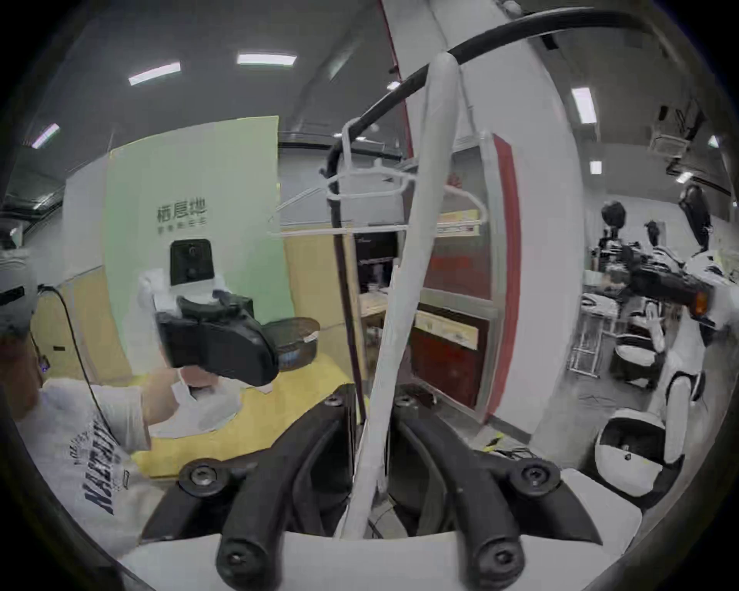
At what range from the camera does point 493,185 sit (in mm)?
758

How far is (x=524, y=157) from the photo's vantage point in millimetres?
751

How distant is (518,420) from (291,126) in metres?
6.06

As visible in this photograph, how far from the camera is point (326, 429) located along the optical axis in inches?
2.76

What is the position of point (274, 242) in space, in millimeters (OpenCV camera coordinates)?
(-523, -291, 1104)

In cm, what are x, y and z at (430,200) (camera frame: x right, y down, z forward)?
(1.9, -2.9, 6.2)

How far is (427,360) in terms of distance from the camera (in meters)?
1.38

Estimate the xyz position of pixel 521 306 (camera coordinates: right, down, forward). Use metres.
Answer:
(0.801, 0.055, 0.973)

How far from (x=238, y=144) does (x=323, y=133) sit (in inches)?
174.18

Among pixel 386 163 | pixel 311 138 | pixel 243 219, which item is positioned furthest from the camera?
pixel 386 163

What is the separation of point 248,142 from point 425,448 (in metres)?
1.45

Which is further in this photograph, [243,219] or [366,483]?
[243,219]

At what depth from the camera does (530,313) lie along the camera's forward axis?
0.94 m

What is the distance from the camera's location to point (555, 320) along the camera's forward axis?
81.6 centimetres

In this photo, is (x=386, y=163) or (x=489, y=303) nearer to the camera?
(x=489, y=303)

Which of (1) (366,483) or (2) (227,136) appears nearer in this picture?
(1) (366,483)

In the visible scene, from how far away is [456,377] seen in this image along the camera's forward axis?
117.7cm

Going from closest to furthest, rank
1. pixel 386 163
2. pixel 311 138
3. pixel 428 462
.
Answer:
pixel 428 462 → pixel 311 138 → pixel 386 163

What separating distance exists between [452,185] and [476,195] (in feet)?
0.49

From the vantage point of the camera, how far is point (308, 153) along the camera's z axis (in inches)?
170.15

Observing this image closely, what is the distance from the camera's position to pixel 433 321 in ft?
4.12

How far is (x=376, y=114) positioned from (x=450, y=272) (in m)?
0.94

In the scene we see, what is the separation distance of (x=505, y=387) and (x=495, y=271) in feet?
2.56
